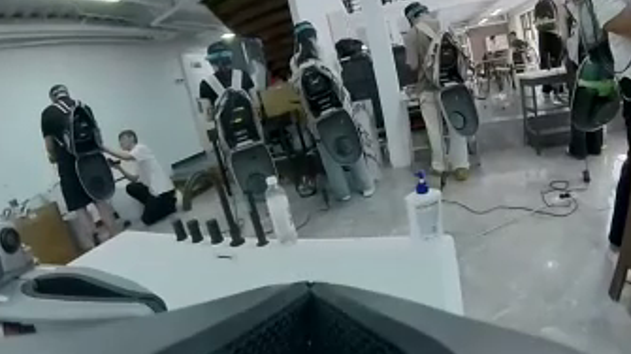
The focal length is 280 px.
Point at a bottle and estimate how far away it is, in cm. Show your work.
Location: (422, 202)
Edges: (418, 172), (428, 237)
Size in the image = √((428 - 418)² + (237 - 172)²) = 66 px
True size ≈ 17.0 cm
Depth = focal length × true size / size in the image = 280 × 17.0 / 66 = 72.1 cm
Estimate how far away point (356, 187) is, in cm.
255.0
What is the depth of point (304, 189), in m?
2.96
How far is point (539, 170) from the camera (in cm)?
207.2
